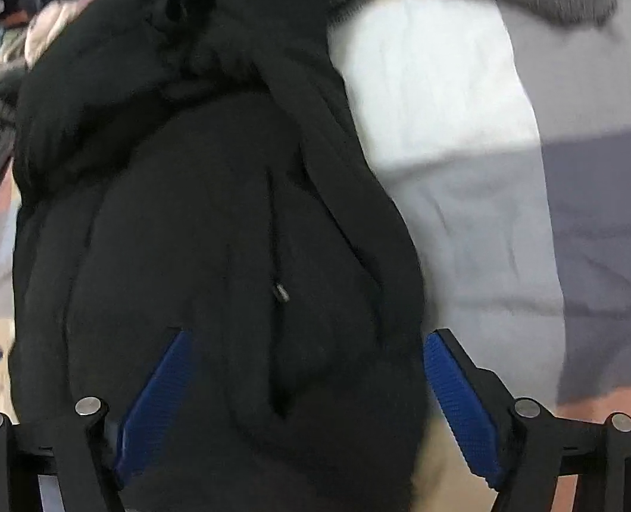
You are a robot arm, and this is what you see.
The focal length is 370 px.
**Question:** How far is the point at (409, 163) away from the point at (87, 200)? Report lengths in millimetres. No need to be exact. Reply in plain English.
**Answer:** Around 298 mm.

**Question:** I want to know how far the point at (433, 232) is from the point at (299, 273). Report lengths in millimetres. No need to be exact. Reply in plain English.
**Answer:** About 73 mm, straight-line.

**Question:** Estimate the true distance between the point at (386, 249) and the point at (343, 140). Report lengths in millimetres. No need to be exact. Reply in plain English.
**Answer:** Approximately 61 mm.

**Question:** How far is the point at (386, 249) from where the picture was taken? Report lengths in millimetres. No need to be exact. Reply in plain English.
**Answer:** Its depth is about 166 mm.

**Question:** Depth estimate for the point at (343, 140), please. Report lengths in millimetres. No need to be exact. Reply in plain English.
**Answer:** It's roughly 181 mm from the lens.

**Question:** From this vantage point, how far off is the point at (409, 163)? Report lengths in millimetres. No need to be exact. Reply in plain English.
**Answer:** About 203 mm.

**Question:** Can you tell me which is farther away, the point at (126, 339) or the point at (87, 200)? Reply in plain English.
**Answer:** It would be the point at (87, 200).

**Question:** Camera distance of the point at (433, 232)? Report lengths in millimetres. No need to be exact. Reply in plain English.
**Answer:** The depth is 186 mm.

